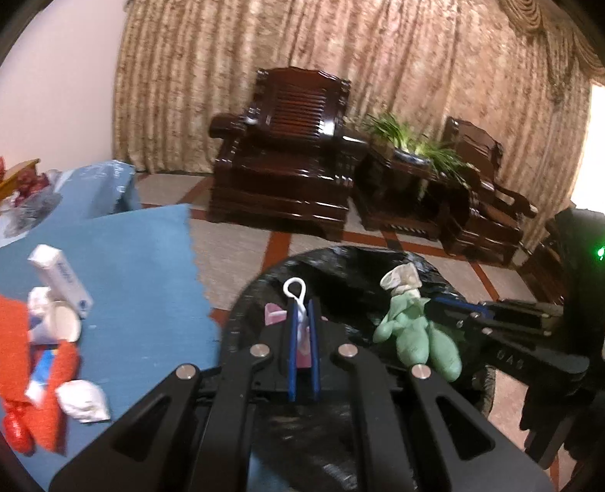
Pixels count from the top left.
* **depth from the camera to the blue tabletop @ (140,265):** 31.1 centimeters
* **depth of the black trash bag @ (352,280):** 36.8 centimeters
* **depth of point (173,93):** 157.7 centimeters
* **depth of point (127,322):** 22.8 centimeters
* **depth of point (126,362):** 18.6 centimeters
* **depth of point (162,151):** 186.7 centimeters
